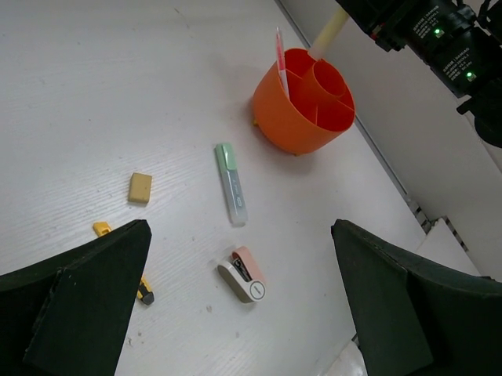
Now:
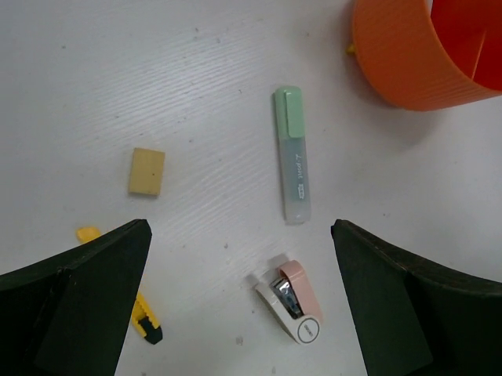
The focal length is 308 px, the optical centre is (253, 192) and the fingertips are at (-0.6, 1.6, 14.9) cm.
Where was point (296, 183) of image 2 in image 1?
[235, 197]
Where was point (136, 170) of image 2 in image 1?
[134, 185]
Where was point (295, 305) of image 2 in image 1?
[245, 274]
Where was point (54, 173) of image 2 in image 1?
[80, 188]
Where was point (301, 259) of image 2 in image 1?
[246, 245]
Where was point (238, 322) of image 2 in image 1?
[207, 294]
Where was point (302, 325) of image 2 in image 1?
[252, 286]
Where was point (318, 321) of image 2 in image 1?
[263, 284]
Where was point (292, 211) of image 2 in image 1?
[235, 214]
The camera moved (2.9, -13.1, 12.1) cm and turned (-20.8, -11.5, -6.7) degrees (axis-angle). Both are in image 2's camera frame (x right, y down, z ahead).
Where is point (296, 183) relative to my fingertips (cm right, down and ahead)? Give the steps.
Match in image 1: (235, 197)
Lens distortion: small
Corrected for the turn = (235, 197) rotated by (20.8, 11.5, 6.7) degrees = (305, 82)
Shift in y = 82 - 183 = -101 px
Pixels from centre = 82 - 192 = -110 px
Depth = (focal length × move down - pixels from centre × move ahead) / shift = (308 × (-13.1) - (-110) × 12.1) / (-101) = (-4034.8 - (-1331)) / (-101) = -2703.8 / (-101) = 26.8 cm
Right of the camera = (x - centre x) × depth / focal length = (296 - 253) × 26.8 / 308 = 3.7 cm
Down from the camera = (y - centre y) × depth / focal length = (183 - 192) × 26.8 / 308 = -0.8 cm
Offset = (right, down, depth) - fingertips = (3.7, -0.8, 26.8) - (-0.6, 1.6, 14.9) = (4.3, -2.4, 11.9) cm
Is that point where the fingertips would close? no
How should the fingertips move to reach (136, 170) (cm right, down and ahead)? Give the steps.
Match in image 1: (134, 185)
Lens distortion: small
Corrected for the turn = (134, 185) rotated by (20.8, 11.5, 6.7) degrees = (203, 59)
Shift in y = 59 - 170 = -111 px
Pixels from centre = 59 - 192 = -133 px
Depth = (focal length × move down - pixels from centre × move ahead) / shift = (308 × (-13.1) - (-133) × 12.1) / (-111) = (-4034.8 - (-1609.3)) / (-111) = -2425.5 / (-111) = 21.9 cm
Right of the camera = (x - centre x) × depth / focal length = (136 - 253) × 21.9 / 308 = -8.3 cm
Down from the camera = (y - centre y) × depth / focal length = (170 - 192) × 21.9 / 308 = -1.6 cm
Offset = (right, down, depth) - fingertips = (-8.3, -1.6, 21.9) - (-0.6, 1.6, 14.9) = (-7.7, -3.2, 7.0) cm
Is that point where the fingertips would close? no
